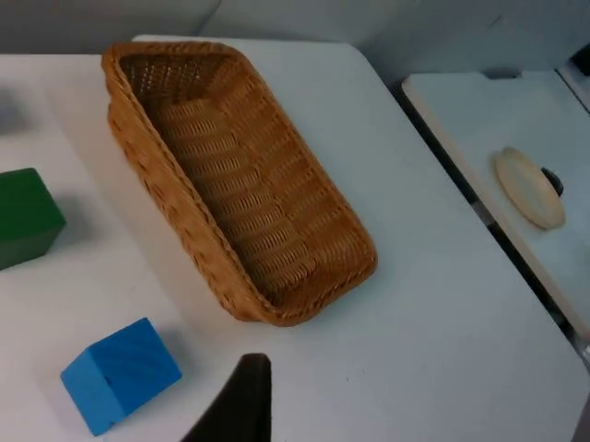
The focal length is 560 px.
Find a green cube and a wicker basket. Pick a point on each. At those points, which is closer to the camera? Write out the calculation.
Green cube: pixel (31, 218), depth ≈ 38.8 cm
Wicker basket: pixel (277, 243), depth ≈ 59.2 cm
Comparison: 38.8 < 59.2
Closer: green cube
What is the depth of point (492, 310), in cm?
80.1
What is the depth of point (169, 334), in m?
0.461
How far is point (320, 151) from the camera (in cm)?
74.6
